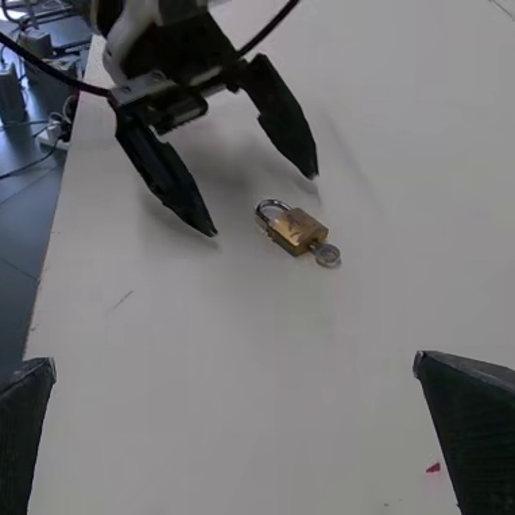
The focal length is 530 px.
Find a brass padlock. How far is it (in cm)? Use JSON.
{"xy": [291, 229], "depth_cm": 26.6}
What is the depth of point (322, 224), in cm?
28.1
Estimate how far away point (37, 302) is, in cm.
24.6
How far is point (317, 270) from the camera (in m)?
0.260
